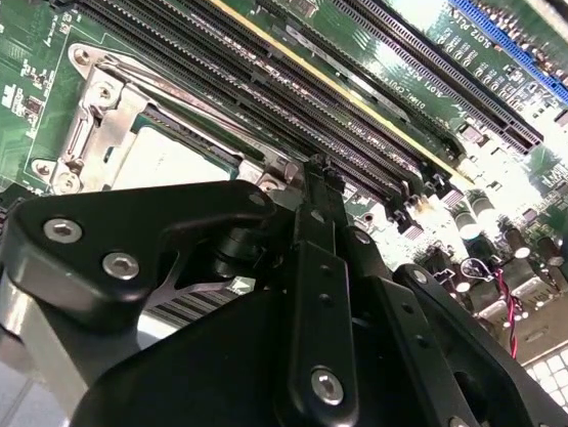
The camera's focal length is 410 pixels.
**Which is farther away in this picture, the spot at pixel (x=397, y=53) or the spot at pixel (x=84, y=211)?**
The spot at pixel (x=397, y=53)

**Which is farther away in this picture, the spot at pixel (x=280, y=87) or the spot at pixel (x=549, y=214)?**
The spot at pixel (x=549, y=214)

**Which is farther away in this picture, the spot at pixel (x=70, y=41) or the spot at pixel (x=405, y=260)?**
The spot at pixel (x=405, y=260)

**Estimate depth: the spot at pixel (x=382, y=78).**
Approx. 13.9 cm

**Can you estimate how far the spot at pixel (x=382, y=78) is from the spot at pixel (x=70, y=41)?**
Approx. 10.9 cm

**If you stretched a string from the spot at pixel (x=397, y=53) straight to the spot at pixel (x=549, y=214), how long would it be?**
Approx. 10.1 cm

